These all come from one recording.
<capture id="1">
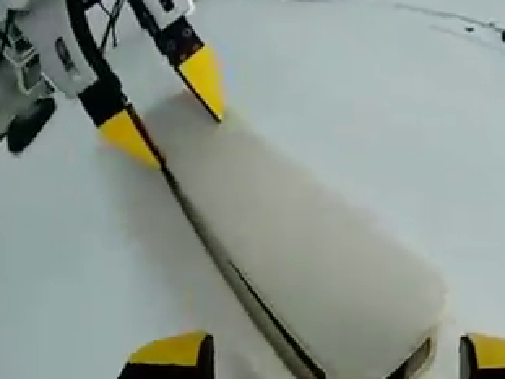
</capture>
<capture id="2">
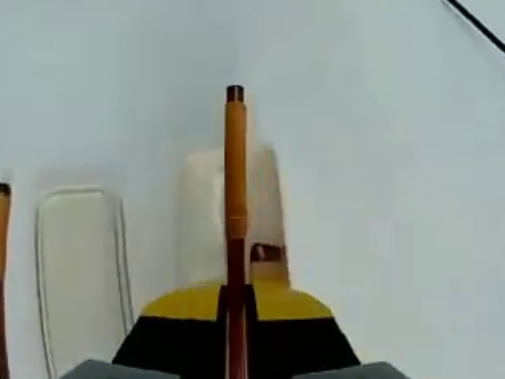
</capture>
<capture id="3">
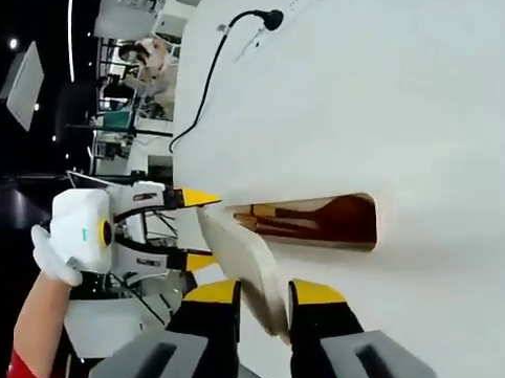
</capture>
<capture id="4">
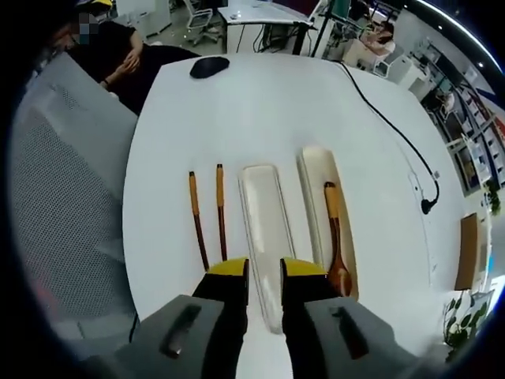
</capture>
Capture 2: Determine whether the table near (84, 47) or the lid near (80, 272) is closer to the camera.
The lid
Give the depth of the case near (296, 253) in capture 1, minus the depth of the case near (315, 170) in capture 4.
-11.2 cm
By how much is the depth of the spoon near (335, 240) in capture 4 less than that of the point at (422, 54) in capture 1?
5.4 cm
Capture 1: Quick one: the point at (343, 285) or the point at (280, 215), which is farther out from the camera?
The point at (280, 215)
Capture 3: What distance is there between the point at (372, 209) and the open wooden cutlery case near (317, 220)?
5.9 cm
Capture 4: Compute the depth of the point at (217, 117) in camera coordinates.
26.5 cm
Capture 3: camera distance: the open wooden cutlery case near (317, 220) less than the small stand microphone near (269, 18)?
Yes
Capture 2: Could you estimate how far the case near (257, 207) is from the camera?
17.9 cm
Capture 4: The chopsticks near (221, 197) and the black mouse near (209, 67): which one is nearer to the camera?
The chopsticks
